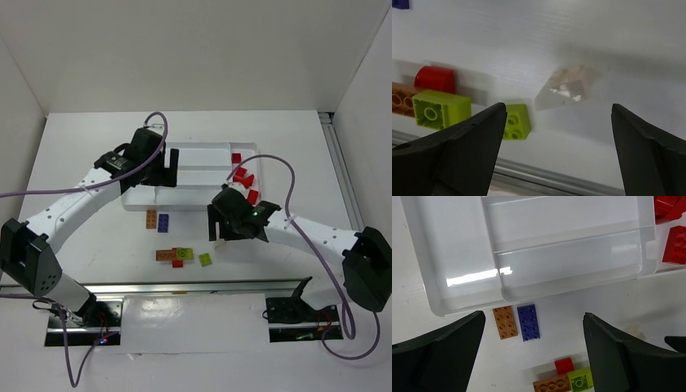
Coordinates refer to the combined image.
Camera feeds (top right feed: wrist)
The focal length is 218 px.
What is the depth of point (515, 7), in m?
0.190
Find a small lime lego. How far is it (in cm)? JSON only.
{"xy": [516, 120], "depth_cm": 20.9}
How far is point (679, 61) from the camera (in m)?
0.181
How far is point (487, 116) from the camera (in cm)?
11.7
